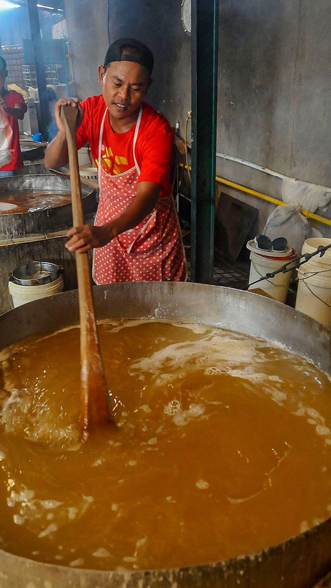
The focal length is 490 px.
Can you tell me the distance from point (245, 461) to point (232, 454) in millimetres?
60

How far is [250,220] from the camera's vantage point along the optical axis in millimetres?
6095

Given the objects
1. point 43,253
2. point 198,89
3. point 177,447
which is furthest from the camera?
point 43,253

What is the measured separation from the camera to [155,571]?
1.16 meters

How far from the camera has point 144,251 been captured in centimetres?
331

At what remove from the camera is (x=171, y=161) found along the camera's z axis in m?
2.97

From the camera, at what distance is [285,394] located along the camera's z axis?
223 centimetres

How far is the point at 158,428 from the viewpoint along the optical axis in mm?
1999

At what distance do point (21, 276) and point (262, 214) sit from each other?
128 inches

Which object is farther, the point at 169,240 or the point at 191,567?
the point at 169,240

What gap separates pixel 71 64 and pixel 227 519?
13.0 metres

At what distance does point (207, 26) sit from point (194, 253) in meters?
1.57

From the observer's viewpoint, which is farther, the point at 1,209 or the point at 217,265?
the point at 217,265

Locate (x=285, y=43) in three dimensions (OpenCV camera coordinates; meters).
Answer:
(1.19, -2.48, 5.17)

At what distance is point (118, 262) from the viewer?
3.37m

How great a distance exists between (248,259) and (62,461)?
15.7 feet

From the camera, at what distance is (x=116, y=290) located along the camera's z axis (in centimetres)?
303

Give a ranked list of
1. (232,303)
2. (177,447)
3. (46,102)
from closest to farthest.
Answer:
(177,447) < (232,303) < (46,102)

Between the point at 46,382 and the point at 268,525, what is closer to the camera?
the point at 268,525

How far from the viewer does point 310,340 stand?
8.13 feet

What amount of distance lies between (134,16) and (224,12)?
10.9ft

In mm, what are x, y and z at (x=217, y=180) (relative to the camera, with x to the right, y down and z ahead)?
(708, -1561, 6978)

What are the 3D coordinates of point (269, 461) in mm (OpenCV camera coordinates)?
(392, 637, 1808)
